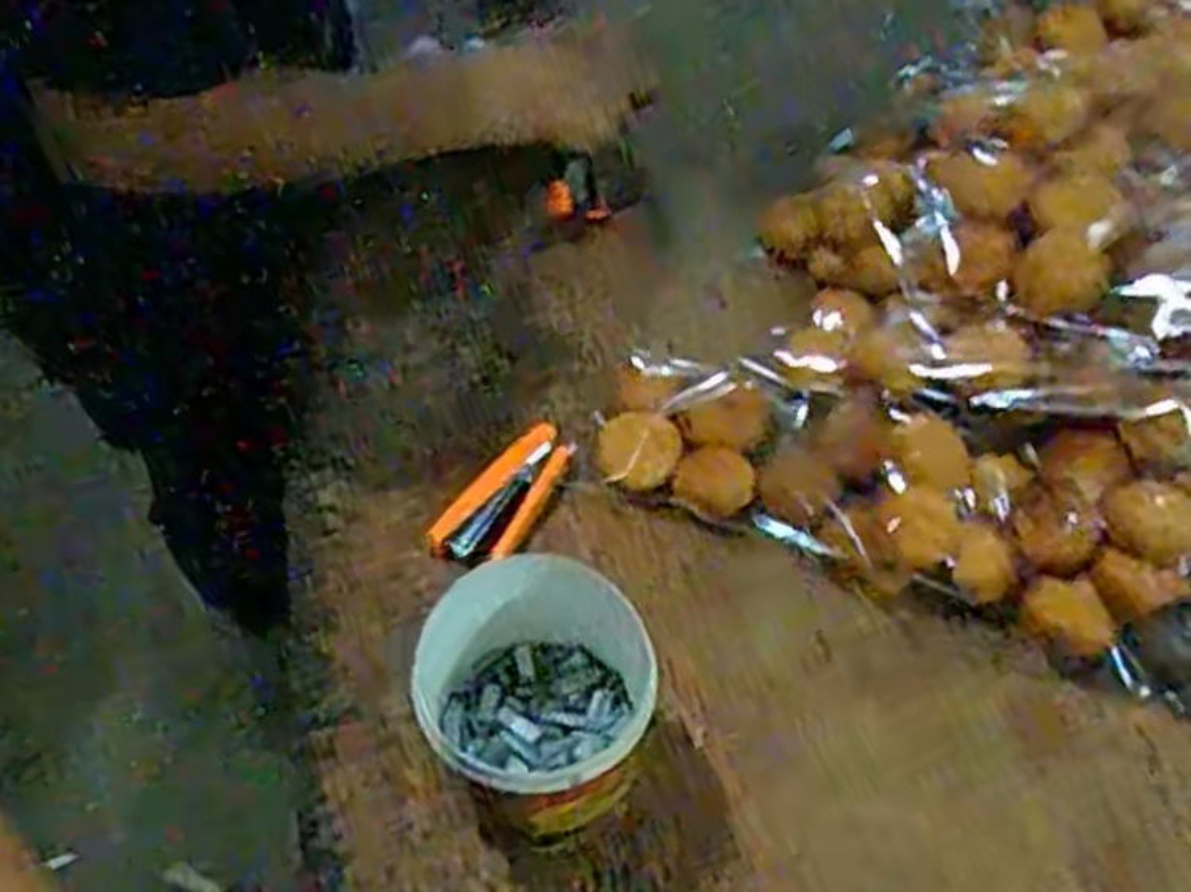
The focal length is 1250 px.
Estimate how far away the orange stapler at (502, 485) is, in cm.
72.9
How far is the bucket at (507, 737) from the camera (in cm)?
61.9
